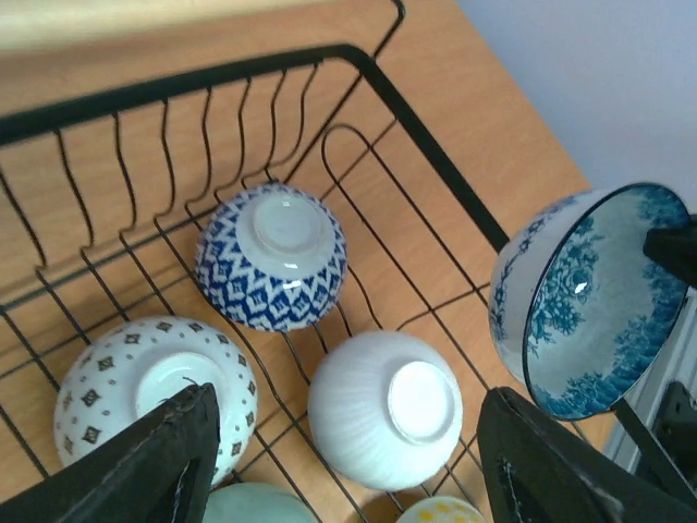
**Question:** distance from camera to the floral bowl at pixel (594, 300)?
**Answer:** 24.7 cm

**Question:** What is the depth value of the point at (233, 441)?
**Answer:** 24.5 cm

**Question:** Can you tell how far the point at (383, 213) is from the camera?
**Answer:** 45.0 cm

